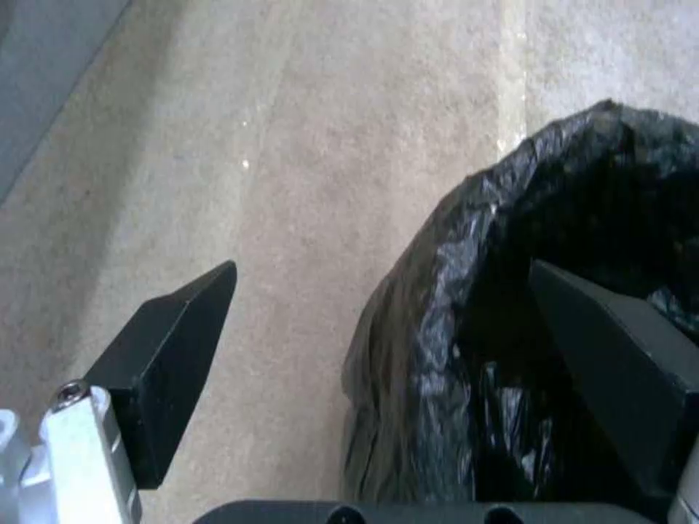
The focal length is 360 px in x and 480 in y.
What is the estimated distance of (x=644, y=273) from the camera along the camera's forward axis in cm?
23.5

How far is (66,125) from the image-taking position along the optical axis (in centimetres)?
43.0

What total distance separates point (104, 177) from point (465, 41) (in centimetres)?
50.7

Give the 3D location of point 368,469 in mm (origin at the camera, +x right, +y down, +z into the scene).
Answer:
(8, 78, 184)

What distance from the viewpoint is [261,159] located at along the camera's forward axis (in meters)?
0.447

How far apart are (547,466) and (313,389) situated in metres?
0.257

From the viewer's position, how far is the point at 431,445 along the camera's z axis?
0.127 metres

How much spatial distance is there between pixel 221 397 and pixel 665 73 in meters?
0.740

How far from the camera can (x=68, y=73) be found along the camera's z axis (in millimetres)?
427

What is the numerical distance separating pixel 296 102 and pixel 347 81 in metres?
0.075

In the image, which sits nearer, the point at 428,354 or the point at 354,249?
the point at 428,354

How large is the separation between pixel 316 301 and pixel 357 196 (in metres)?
0.114

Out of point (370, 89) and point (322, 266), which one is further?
point (370, 89)

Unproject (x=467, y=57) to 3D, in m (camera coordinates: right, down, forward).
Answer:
(0.169, -0.232, 0.524)

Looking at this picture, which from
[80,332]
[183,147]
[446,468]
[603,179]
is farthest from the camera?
[183,147]

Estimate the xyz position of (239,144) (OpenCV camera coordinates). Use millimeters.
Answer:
(-142, -115, 449)

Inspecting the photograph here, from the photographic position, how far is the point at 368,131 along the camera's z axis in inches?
18.62

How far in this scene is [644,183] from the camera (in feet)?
0.634

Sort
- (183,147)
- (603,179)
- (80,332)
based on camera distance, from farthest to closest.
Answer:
(183,147) > (80,332) > (603,179)

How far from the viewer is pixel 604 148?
0.181 metres

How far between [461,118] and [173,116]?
0.381 meters

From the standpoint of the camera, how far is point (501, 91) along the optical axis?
0.516m

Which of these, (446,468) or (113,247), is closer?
(446,468)
